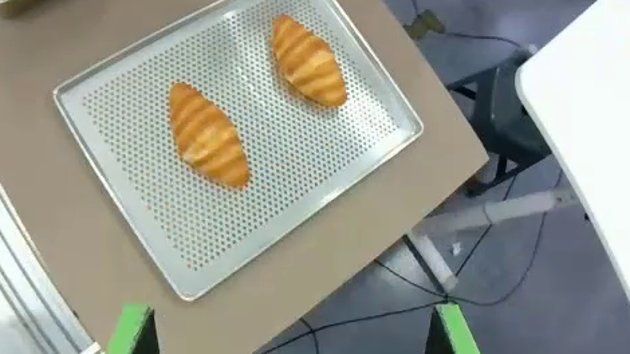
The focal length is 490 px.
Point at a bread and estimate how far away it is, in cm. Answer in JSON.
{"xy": [205, 134], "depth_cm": 54.9}
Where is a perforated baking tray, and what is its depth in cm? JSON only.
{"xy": [200, 228], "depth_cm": 57.2}
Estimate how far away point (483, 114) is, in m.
1.36
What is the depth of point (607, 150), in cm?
81.8
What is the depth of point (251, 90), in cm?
62.6
